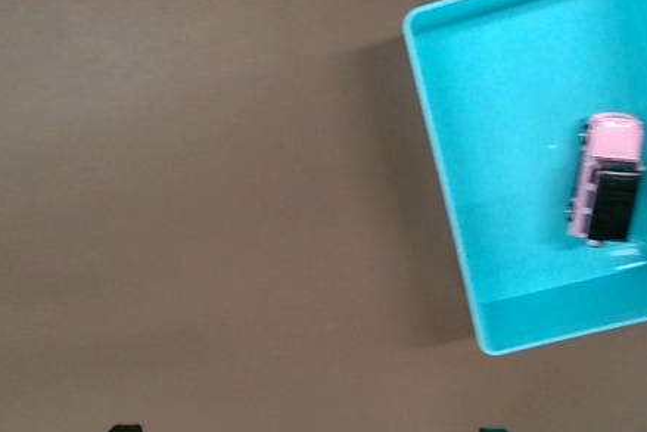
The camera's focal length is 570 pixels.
Q: Looking at the pink jeep toy, how wide is it? Report lengths in cm. Round it. Digits only.
A: 5
Q: I'm wondering how far the pink jeep toy at (x=610, y=171) is from the turquoise bin at (x=610, y=31). Report lengths in cm. Round it. Digits only.
A: 14
Q: length the pink jeep toy please
Report lengths in cm. Round it. Digits only.
A: 13
